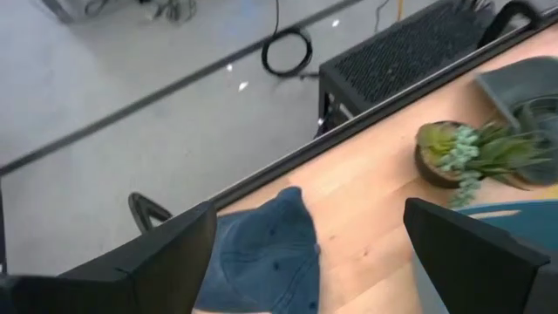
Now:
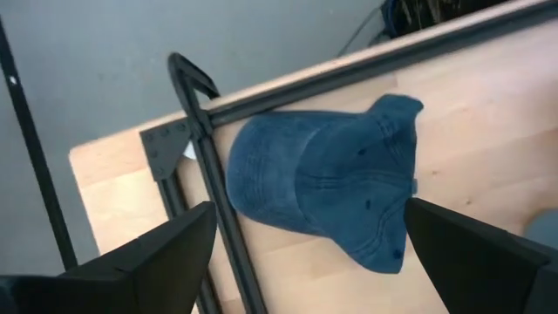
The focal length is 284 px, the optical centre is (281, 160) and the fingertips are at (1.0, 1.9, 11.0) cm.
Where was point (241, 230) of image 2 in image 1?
out of view
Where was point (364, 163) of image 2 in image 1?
[276, 240]
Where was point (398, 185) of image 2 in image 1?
[304, 249]
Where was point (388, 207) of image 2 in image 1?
[299, 268]
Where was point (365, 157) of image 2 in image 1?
[277, 236]
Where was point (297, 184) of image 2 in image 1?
[222, 264]
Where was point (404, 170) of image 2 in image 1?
[309, 239]
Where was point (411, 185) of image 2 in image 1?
[315, 248]
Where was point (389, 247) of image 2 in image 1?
[302, 298]
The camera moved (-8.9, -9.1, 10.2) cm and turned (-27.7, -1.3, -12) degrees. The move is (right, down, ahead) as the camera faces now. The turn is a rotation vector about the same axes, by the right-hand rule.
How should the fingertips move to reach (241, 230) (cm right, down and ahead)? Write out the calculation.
Match in image 1: out of view, so can't triangulate
Depth by eye ≈ 34.4 cm
Right of the camera = (x - centre x) × depth / focal length = (241 - 281) × 34.4 / 284 = -4.8 cm
Down from the camera = (y - centre y) × depth / focal length = (230 - 160) × 34.4 / 284 = 8.5 cm
Offset = (right, down, depth) - fingertips = (-4.8, 8.5, 34.4) - (1.0, 1.9, 11.0) = (-5.8, 6.6, 23.4) cm
Between the fingers? no
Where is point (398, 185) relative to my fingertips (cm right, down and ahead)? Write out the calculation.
Match in image 1: (304, 249)
Lens distortion: small
Corrected for the turn = (304, 249) rotated by (27.7, 1.3, 12) degrees = (306, 113)
Shift in x = 306 - 398 = -92 px
Pixels from centre = 306 - 281 = 25 px
Depth = (focal length × move right - pixels from centre × move ahead) / shift = (284 × (-8.9) - 25 × 10.2) / (-92) = (-2527.6 - 255) / (-92) = -2782.6 / (-92) = 30.2 cm
Right of the camera ≈ 12.6 cm
Down from the camera ≈ 2.7 cm
Offset = (right, down, depth) - fingertips = (12.6, 2.7, 30.2) - (1.0, 1.9, 11.0) = (11.6, 0.8, 19.2) cm
Between the fingers? no
